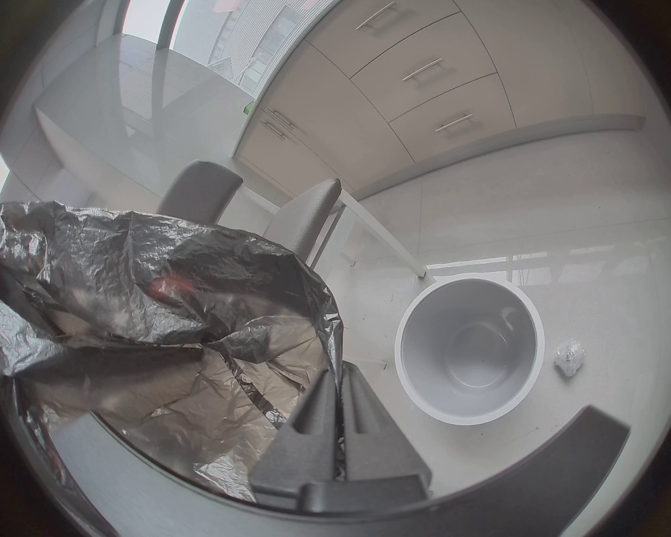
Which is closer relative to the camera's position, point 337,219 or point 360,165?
point 337,219

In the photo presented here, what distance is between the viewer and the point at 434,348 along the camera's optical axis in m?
0.367

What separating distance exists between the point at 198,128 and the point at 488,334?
5.343ft

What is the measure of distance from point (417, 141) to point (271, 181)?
875 mm

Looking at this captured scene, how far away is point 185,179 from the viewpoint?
0.432m

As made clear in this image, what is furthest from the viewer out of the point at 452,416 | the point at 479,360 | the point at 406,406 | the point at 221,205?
the point at 221,205

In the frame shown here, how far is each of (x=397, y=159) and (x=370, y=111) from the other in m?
0.253

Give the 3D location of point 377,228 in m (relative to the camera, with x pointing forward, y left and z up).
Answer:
(0.425, -0.101, 0.096)

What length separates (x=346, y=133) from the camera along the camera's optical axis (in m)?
0.669

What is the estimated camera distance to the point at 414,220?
2.367 feet

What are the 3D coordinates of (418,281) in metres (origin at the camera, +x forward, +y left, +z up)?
(0.589, -0.285, -0.046)

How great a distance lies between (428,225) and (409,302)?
318 mm

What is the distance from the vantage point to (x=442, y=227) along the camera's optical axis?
23.85 inches

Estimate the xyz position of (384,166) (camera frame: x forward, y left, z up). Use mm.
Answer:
(775, -235, 486)

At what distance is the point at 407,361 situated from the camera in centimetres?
28.5

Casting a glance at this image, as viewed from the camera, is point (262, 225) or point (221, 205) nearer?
point (221, 205)

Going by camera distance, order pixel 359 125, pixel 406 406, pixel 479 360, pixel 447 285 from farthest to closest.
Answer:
1. pixel 359 125
2. pixel 406 406
3. pixel 479 360
4. pixel 447 285

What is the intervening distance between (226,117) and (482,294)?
1541 mm

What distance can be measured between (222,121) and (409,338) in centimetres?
147.7

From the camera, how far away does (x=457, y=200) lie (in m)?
0.597

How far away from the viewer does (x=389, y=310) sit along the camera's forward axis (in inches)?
24.48

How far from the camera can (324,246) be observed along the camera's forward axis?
34.6 centimetres

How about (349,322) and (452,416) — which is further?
(349,322)
